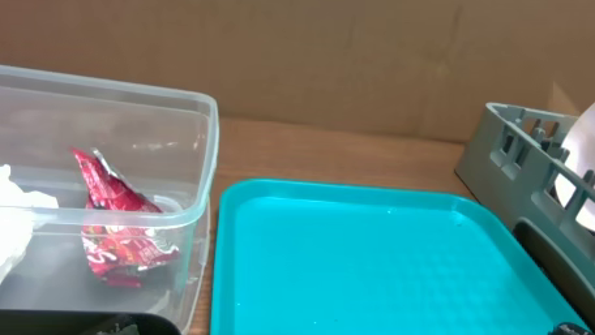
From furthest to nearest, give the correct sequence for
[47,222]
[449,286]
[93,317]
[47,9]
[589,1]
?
[589,1], [47,9], [449,286], [93,317], [47,222]

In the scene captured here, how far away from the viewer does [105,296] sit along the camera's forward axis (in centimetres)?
25.2

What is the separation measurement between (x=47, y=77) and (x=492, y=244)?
438 millimetres

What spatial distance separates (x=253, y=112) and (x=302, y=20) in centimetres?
14.2

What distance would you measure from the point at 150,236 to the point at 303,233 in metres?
0.19

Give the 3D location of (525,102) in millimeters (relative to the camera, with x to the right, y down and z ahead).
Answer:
(368, -106, 652)

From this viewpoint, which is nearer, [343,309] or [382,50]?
[343,309]

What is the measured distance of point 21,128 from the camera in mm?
374

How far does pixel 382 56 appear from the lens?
59.3 centimetres

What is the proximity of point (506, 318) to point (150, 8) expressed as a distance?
51.5cm

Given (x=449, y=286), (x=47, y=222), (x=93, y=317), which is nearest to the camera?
(x=47, y=222)

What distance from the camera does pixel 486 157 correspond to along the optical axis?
0.52 m

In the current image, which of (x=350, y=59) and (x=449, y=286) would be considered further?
(x=350, y=59)

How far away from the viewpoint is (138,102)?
370mm

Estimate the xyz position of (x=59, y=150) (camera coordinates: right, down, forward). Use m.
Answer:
(-0.202, -0.014, 0.387)

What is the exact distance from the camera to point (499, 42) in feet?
1.97

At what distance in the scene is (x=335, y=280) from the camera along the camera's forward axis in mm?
350

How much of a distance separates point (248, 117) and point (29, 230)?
413mm

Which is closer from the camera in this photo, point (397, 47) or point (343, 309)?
point (343, 309)

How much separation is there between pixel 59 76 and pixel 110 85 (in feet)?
0.12

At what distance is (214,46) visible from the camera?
0.57m

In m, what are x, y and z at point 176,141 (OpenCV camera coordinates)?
(-0.104, -0.022, 0.387)

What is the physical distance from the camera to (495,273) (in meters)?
0.39
